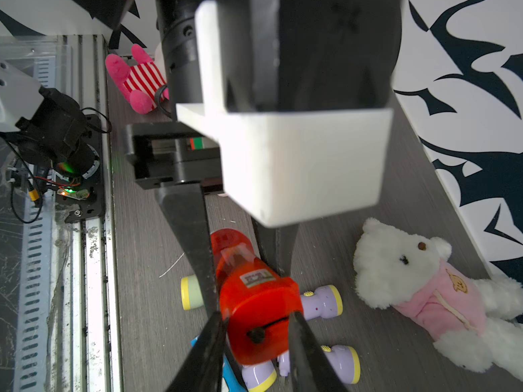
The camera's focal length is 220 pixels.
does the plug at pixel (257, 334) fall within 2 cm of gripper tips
yep
